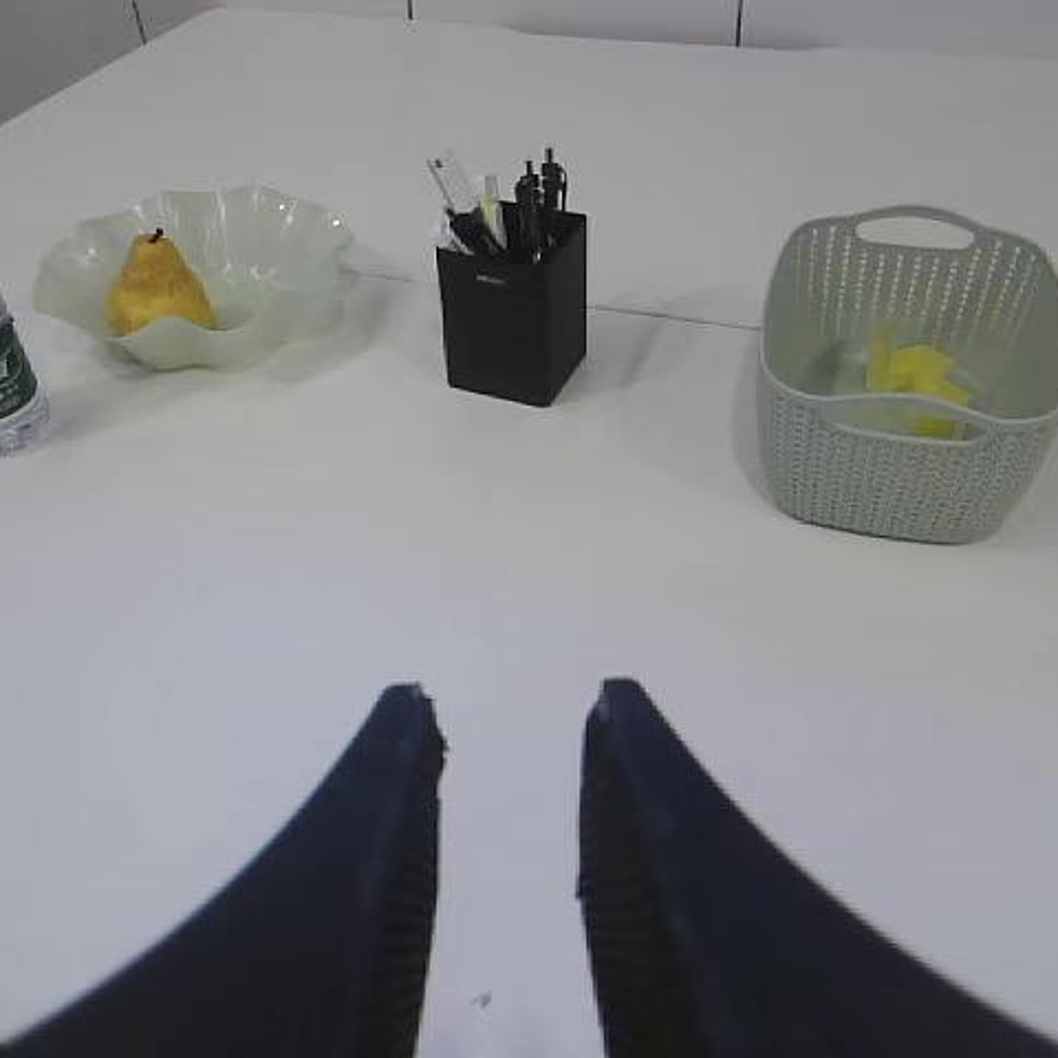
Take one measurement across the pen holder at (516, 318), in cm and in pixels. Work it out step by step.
Actual size ~ 9.2 cm
Edges: (444, 309), (585, 309)
Size in the image = 585 - 444 = 141 px
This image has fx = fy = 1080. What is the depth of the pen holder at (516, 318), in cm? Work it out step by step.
Depth = focal length * actual size / size in the image = 1080 * 9.2 / 141 = 70.5 cm
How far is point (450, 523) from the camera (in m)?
0.612
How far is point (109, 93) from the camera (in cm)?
117.9
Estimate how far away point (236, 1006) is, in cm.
6.3
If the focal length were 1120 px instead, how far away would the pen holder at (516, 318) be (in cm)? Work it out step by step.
Depth = focal length * actual size / size in the image = 1120 * 9.2 / 141 = 73.1 cm
